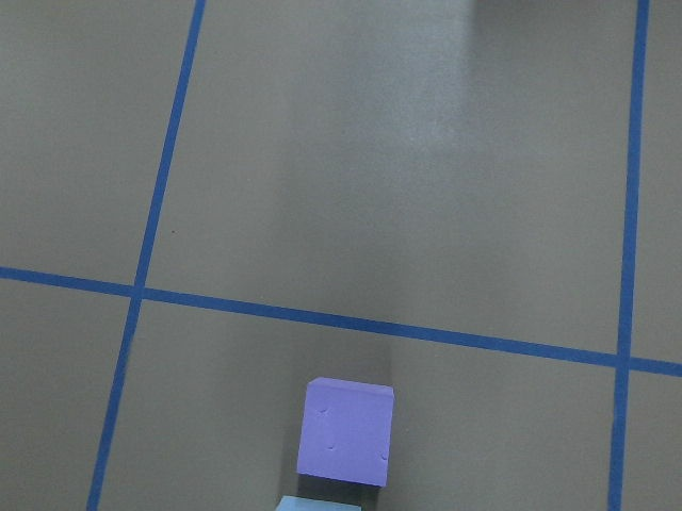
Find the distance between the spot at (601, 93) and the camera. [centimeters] 42.2 centimeters
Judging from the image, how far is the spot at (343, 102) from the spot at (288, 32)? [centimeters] 8.8 centimeters
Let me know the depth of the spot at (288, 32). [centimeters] 45.5 centimeters
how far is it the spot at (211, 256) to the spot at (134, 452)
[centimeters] 17.4 centimeters
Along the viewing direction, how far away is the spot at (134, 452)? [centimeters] 40.4 centimeters
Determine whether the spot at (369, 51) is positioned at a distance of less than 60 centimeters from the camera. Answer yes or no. yes
